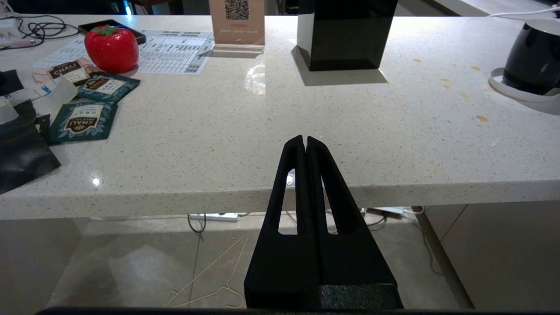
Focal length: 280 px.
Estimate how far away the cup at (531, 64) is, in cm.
42.2
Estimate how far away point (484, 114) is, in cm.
42.5
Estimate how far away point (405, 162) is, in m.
0.345
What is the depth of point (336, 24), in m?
0.463
